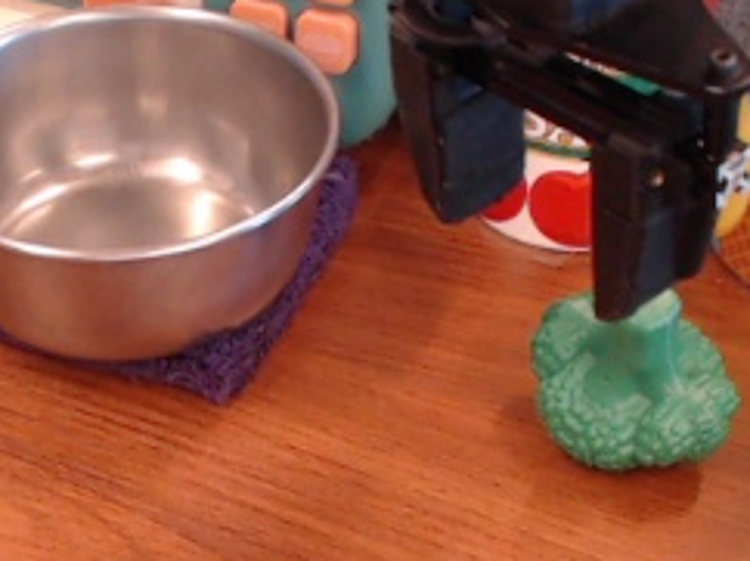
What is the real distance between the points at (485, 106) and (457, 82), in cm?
1.3
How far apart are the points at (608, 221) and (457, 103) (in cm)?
5.8
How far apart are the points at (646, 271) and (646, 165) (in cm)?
2.8
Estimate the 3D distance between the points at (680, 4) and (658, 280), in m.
0.060
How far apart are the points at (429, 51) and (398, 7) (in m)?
0.023
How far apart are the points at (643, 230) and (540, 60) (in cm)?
4.9
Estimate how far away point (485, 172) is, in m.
0.450
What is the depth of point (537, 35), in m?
0.385
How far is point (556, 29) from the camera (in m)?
0.380
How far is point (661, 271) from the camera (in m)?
0.412
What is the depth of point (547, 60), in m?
0.408
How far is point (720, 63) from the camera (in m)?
0.365
